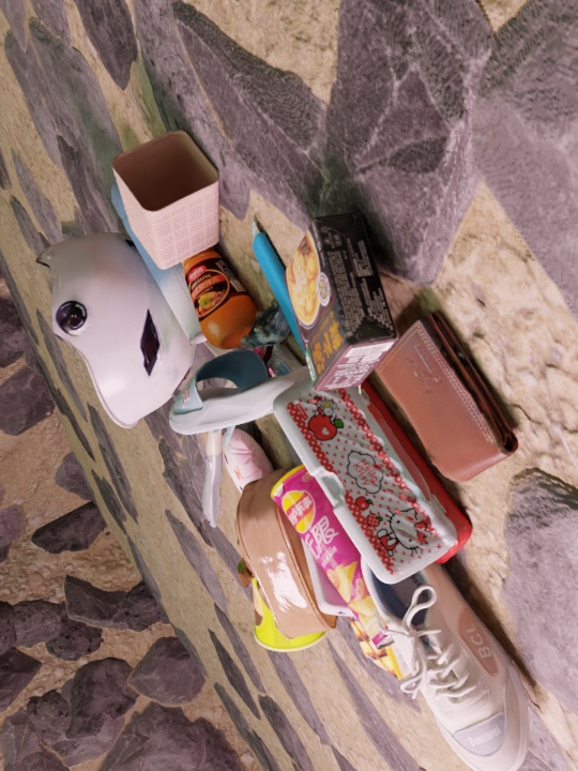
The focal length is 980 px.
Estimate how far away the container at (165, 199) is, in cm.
106.2
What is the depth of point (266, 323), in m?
1.01
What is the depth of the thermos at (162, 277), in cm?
118.9
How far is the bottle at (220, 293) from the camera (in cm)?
111.2
